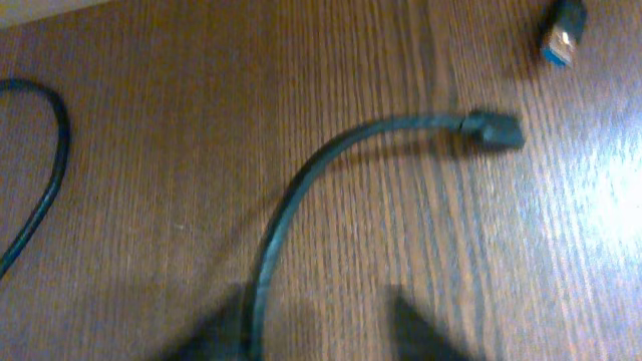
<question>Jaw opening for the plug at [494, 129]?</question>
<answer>Maybe 1.5 cm.</answer>
